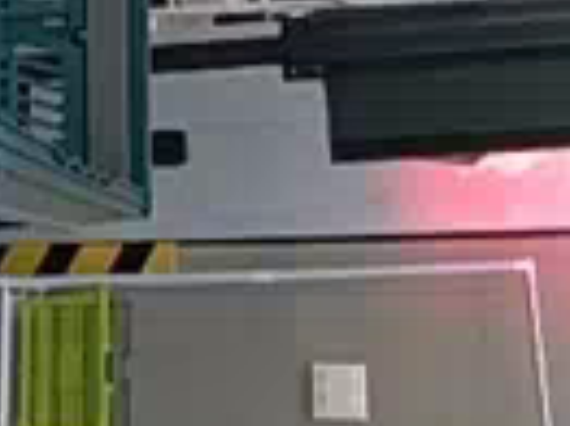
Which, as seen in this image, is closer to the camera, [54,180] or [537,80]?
[54,180]

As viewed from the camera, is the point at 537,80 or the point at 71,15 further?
the point at 537,80

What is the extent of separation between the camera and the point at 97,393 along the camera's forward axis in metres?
2.02

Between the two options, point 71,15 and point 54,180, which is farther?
point 71,15

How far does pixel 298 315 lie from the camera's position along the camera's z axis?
232.9 cm

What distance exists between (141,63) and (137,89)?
0.02m

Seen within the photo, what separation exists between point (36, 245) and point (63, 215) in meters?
1.92

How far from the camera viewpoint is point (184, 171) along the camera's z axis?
2.40 metres

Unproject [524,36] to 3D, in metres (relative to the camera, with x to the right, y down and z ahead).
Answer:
(0.380, -0.289, 1.593)

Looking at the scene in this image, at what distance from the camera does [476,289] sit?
2.32 m

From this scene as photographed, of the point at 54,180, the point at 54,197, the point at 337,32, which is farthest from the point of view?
the point at 337,32

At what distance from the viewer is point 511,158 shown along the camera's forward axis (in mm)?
2370

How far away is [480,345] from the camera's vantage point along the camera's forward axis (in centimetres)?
230.6

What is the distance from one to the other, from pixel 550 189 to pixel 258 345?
2.550ft

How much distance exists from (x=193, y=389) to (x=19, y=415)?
0.46 meters

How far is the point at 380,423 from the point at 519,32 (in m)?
1.05

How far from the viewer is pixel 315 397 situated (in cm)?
230.6

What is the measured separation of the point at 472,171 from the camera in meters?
2.38

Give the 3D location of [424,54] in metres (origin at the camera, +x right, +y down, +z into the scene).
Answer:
(0.225, -0.266, 1.609)

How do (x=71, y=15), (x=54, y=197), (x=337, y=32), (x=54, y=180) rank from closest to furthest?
(x=54, y=180) → (x=54, y=197) → (x=71, y=15) → (x=337, y=32)

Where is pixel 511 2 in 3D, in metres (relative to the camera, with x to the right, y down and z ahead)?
(0.374, -0.358, 1.642)

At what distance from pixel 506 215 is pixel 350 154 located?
756 millimetres

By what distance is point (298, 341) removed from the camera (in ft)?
7.62
